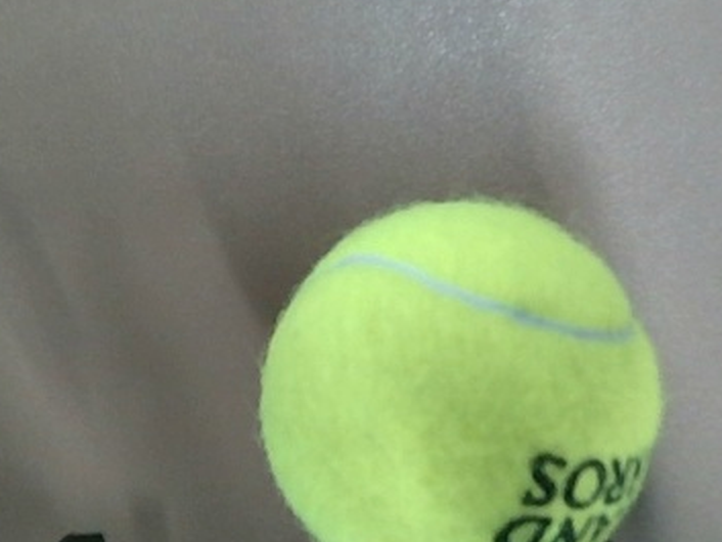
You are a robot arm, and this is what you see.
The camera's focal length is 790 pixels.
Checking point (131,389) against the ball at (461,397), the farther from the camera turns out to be point (131,389).
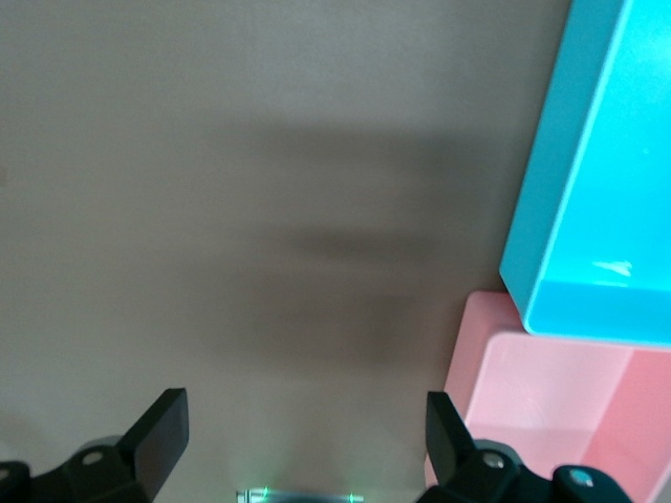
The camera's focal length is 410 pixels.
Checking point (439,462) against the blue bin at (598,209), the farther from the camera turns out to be the blue bin at (598,209).
